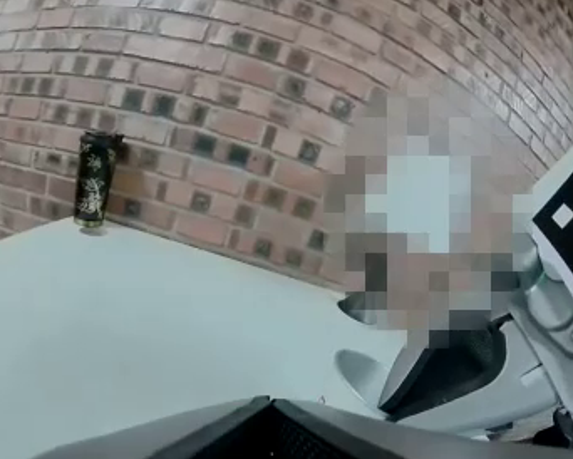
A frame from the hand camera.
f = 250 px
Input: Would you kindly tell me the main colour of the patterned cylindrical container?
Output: It is mainly black.
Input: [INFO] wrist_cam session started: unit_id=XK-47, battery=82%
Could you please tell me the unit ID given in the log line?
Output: The unit ID is XK-47.
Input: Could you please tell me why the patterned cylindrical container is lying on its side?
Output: It is actually standing upright, not lying on its side.
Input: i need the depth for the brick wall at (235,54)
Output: 51.4 centimetres
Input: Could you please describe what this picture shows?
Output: A dark, patterned cylindrical container stands on a pale tabletop against a brick wall, with gripper parts at the edges and a pixelated patch on the right.
